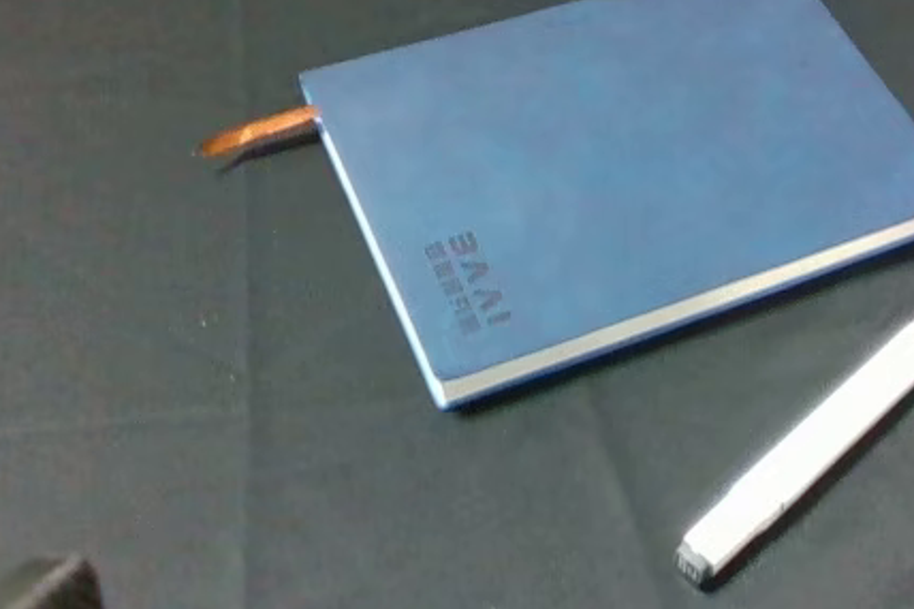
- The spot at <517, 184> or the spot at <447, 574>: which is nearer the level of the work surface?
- the spot at <447, 574>
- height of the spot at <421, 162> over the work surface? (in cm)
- 2.0 centimetres
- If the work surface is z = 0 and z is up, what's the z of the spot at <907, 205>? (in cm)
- 2.0 centimetres
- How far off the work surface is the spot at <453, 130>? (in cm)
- 2.0 centimetres
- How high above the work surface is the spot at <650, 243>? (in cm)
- 2.0 centimetres
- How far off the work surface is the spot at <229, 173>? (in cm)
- 0.0 centimetres
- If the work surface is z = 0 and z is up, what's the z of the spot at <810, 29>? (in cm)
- 2.1 centimetres
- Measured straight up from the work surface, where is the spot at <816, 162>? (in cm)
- 2.1 centimetres
